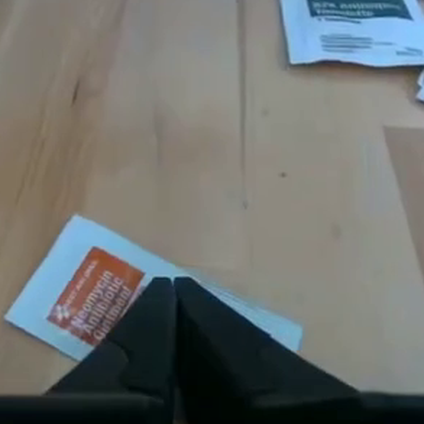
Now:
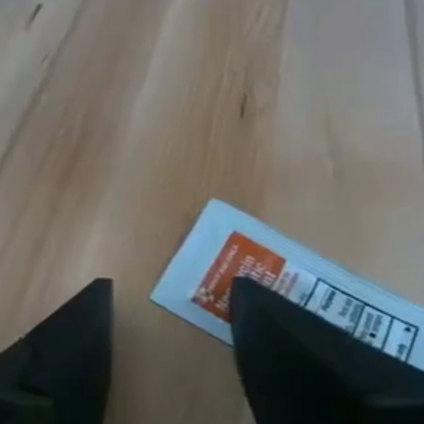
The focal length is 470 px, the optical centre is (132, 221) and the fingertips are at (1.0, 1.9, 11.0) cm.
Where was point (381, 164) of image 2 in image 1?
[201, 132]
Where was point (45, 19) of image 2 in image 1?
out of view
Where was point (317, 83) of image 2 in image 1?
[149, 63]
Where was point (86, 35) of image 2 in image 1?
out of view
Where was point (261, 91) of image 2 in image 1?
[94, 77]
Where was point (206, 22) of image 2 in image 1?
[46, 15]
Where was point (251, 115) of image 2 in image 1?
[83, 100]
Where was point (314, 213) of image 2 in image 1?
[131, 189]
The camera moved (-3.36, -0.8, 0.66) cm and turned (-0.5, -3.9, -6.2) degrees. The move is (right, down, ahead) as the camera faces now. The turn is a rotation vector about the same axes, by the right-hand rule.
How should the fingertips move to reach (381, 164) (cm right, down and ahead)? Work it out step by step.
Same point in image 1: (201, 132)
Lens distortion: small
Without the rotation = (201, 132) rotated by (0.5, 3.9, 6.2) degrees = (244, 136)
Disparity in x = 244 − 381 = -137 px
Pixels from centre = 244 − 132 = 112 px
Depth = (focal length × move right − pixels from centre × move ahead) / disparity = (470 × (-3.36) − 112 × 0.66) / (-137) = (-1579.2 − 73.92) / (-137) = -1653.12 / (-137) = 12.1 cm
Right of the camera = (x − centre x) × depth / focal length = (381 − 132) × 12.1 / 470 = 6.4 cm
Down from the camera = (y − centre y) × depth / focal length = (164 − 221) × 12.1 / 470 = -1.5 cm
Offset = (right, down, depth) − fingertips = (6.4, -1.5, 12.1) − (1.0, 1.9, 11.0) = (5.4, -3.4, 1.1) cm
Between the fingers? no
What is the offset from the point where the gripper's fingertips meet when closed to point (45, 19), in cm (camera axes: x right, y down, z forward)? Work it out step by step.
Same point in image 1: out of view, so can't triangulate
Depth ≈ 14.7 cm
Right of the camera = (x − centre x) × depth / focal length = (45 − 132) × 14.7 / 470 = -2.7 cm
Down from the camera = (y − centre y) × depth / focal length = (19 − 221) × 14.7 / 470 = -6.3 cm
Offset = (right, down, depth) − fingertips = (-2.7, -6.3, 14.7) − (1.0, 1.9, 11.0) = (-3.7, -8.2, 3.7) cm
Between the fingers? no
